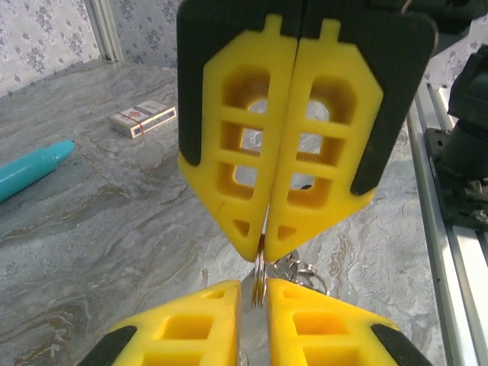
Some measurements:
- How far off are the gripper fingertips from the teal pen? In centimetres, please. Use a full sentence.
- From the end effector fingertips to the teal pen it is 37.3 cm.
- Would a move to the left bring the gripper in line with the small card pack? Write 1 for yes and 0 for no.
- 1
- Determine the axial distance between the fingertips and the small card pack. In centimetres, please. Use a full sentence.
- Depth-wise, along the approach, the small card pack lies in front of the fingers by 38.3 cm.
